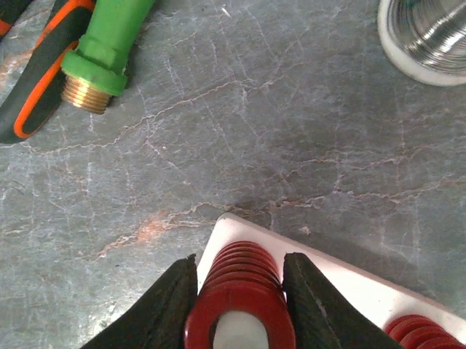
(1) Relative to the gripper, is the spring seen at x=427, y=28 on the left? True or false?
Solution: False.
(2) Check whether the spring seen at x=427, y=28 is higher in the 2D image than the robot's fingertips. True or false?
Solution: True.
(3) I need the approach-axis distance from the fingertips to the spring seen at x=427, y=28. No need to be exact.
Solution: 7 cm.
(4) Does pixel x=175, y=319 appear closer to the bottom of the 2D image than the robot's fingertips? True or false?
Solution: True.
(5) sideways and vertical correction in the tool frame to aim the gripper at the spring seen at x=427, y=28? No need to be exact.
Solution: Right 8 cm; up 7 cm.
